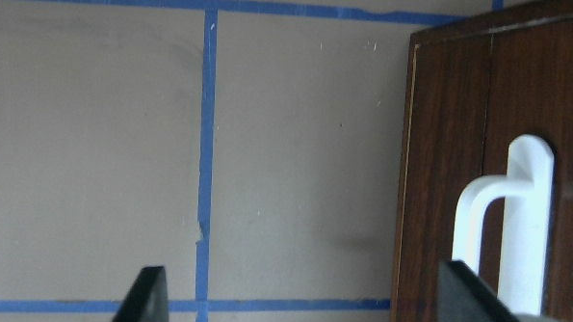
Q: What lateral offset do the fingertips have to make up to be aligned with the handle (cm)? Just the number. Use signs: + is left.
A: -11.0
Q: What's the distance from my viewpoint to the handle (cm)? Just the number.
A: 20.9
